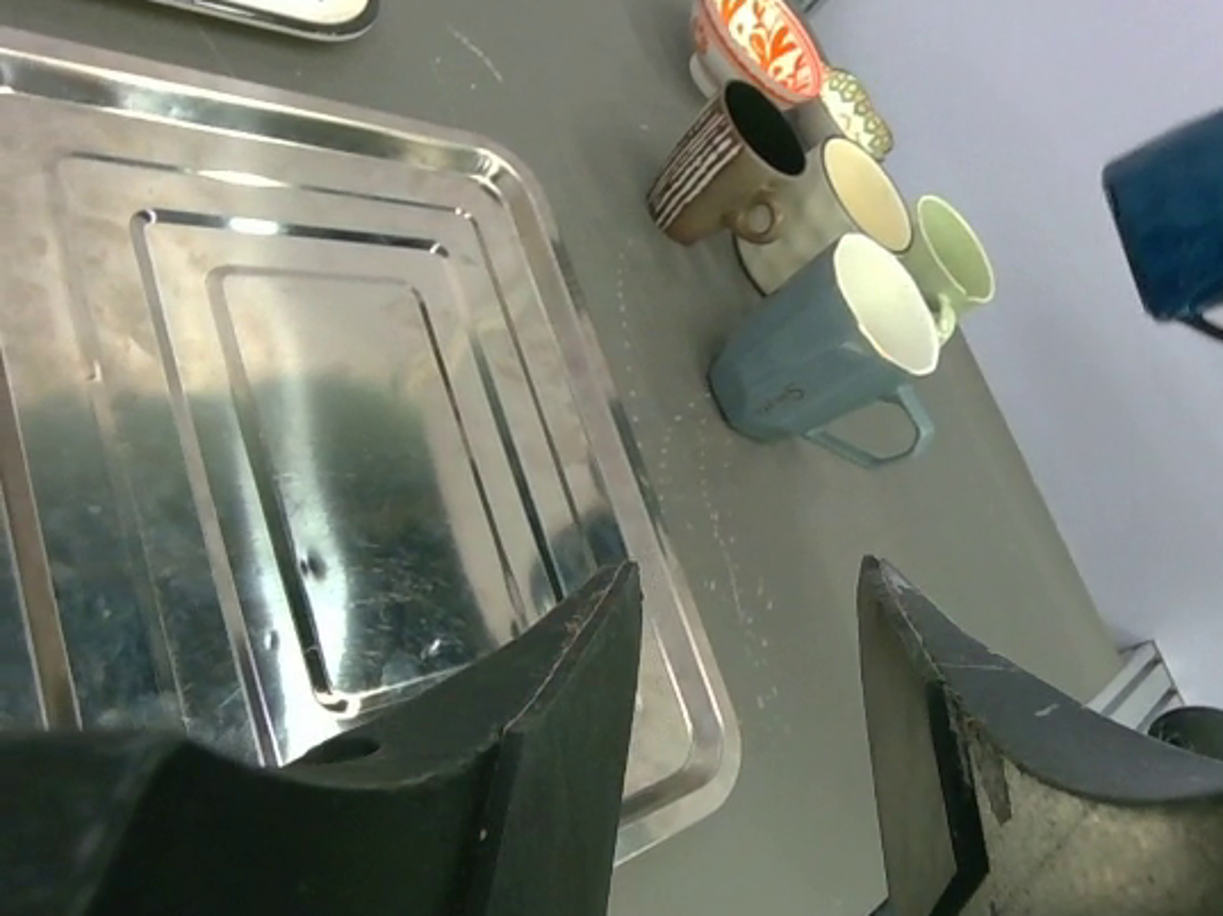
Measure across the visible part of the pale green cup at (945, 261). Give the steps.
True size ≈ 8.4 cm
Edge pixels: (917, 202), (969, 308)
Size in pixels = √((969 - 917)² + (308 - 202)²) = 118 px
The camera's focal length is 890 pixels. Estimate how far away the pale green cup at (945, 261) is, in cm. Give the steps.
Depth = focal length × true size / size in pixels = 890 × 8.4 / 118 = 63.4 cm
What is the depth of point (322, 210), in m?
0.384
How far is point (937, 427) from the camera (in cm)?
69.1
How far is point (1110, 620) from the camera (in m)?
0.804
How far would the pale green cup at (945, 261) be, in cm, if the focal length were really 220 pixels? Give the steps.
Depth = focal length × true size / size in pixels = 220 × 8.4 / 118 = 15.7 cm
